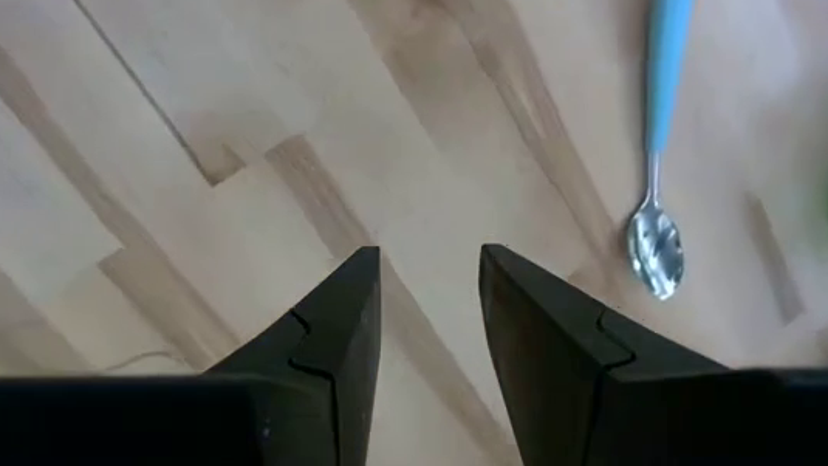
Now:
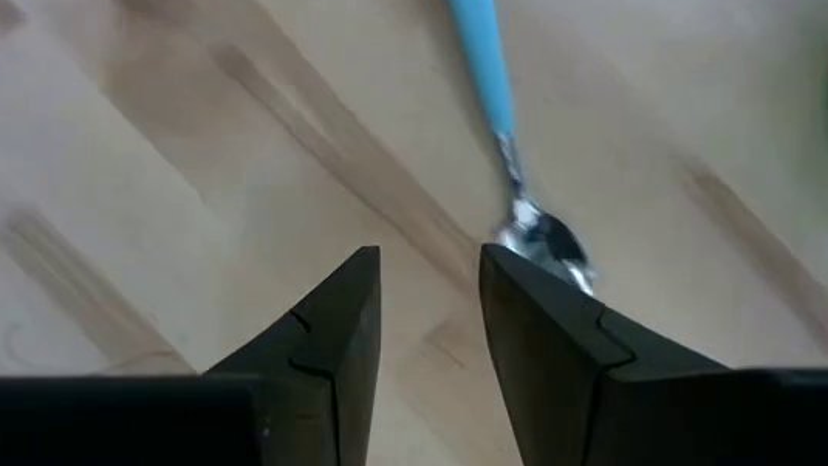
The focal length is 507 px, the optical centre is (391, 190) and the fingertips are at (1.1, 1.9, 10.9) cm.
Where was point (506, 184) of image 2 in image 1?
[644, 184]
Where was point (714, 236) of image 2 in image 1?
[749, 246]
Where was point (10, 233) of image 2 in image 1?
[281, 155]
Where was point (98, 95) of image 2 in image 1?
[378, 61]
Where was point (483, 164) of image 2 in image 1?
[631, 167]
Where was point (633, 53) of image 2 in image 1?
[742, 111]
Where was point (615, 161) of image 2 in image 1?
[710, 183]
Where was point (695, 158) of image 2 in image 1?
[754, 192]
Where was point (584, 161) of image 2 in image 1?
[694, 179]
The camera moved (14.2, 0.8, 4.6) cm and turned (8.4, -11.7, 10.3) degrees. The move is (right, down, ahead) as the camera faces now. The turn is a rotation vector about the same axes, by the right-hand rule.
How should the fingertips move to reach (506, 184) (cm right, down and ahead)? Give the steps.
In image 1: (644, 184)
Lens distortion: small
With the camera's turn undone = (644, 184) rotated by (-8.4, 11.7, -10.3) degrees = (792, 201)
Disparity in x = 792 − 506 = 286 px
Pixels from centre = 792 − 391 = 401 px
Depth = (focal length × move right − pixels from centre × move ahead) ÷ disparity = (507 × 14.2 − 401 × 4.6) ÷ 286 = (7199.4 − 1844.6) ÷ 286 = 5354.8 ÷ 286 = 18.7 cm
Right of the camera = (x − centre x) × depth ÷ focal length = (506 − 391) × 18.7 ÷ 507 = 4.2 cm
Down from the camera = (y − centre y) × depth ÷ focal length = (184 − 190) × 18.7 ÷ 507 = -0.2 cm
Offset = (right, down, depth) − fingertips = (4.2, -0.2, 18.7) − (1.1, 1.9, 10.9) = (3.1, -2.1, 7.8) cm
Between the fingers? no
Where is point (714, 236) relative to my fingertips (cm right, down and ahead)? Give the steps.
In image 1: (749, 246)
Lens distortion: small
With the camera's turn undone = (749, 246) rotated by (-8.4, 11.7, -10.3) degrees = (956, 251)
Disparity in x = 956 − 714 = 242 px
Pixels from centre = 956 − 391 = 565 px
Depth = (focal length × move right − pixels from centre × move ahead) ÷ disparity = (507 × 14.2 − 565 × 4.6) ÷ 242 = (7199.4 − 2599) ÷ 242 = 4600.4 ÷ 242 = 19.0 cm
Right of the camera = (x − centre x) × depth ÷ focal length = (714 − 391) × 19.0 ÷ 507 = 12.1 cm
Down from the camera = (y − centre y) × depth ÷ focal length = (236 − 190) × 19.0 ÷ 507 = 1.7 cm
Offset = (right, down, depth) − fingertips = (12.1, 1.7, 19.0) − (1.1, 1.9, 10.9) = (11.0, -0.2, 8.1) cm
Between the fingers? no
